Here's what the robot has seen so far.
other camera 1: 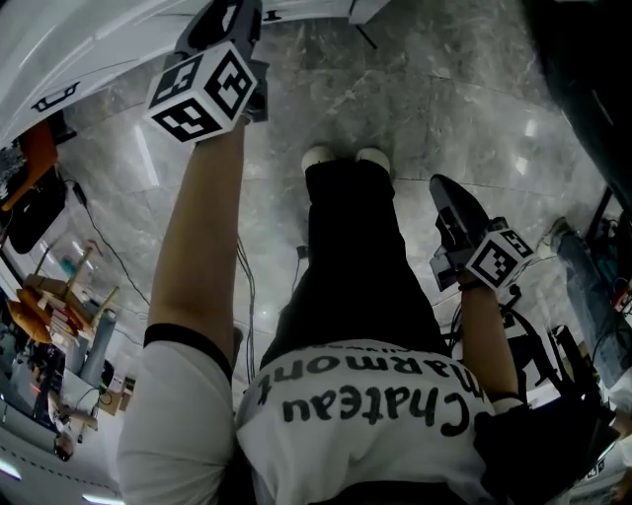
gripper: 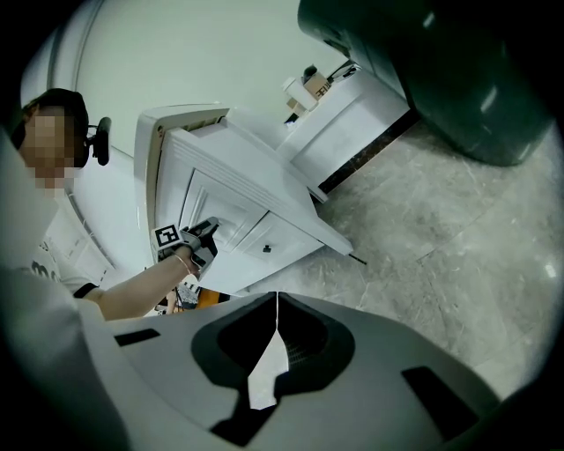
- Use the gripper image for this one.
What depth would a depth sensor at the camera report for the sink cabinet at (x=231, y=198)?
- 32.9 cm from the camera.
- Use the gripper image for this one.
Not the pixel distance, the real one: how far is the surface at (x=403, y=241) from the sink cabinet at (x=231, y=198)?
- About 59.7 cm.
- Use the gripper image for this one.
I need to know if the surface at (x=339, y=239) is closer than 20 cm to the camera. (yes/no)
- no
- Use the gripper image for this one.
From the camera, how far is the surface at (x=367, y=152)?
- Roughly 61.2 cm.
